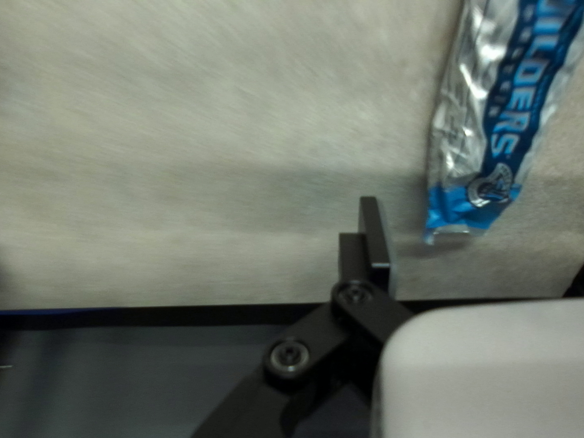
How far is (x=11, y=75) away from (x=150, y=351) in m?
0.195

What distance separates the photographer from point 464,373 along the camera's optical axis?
0.223ft

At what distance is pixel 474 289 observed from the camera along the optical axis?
0.879ft

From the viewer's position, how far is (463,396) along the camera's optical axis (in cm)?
6.5

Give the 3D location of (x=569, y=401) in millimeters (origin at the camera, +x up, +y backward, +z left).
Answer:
(-27, -62, -41)

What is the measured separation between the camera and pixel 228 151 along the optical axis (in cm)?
19.8

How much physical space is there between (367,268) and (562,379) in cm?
5.3

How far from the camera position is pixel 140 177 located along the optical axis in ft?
0.686

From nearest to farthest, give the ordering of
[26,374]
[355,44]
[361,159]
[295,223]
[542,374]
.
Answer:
[542,374]
[355,44]
[361,159]
[295,223]
[26,374]

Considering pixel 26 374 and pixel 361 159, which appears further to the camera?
pixel 26 374

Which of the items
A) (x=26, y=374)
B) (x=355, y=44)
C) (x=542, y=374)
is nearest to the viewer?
(x=542, y=374)

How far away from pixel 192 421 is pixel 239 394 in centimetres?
25.7

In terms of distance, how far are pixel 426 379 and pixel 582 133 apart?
7.28 inches

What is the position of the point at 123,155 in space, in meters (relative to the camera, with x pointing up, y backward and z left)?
(0.028, -0.201, 0.076)

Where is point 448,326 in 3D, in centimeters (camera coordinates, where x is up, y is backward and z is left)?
(-1.9, -7.6, -2.8)

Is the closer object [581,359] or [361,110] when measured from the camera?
[581,359]

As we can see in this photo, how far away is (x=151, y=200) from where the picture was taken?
8.61 inches

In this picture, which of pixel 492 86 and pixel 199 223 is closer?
pixel 492 86

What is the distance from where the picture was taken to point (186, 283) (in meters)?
0.259

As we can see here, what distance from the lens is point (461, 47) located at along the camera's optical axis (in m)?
0.165

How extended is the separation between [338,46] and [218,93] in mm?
52

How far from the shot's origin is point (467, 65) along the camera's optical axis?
0.169 m

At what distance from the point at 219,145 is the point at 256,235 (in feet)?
0.184
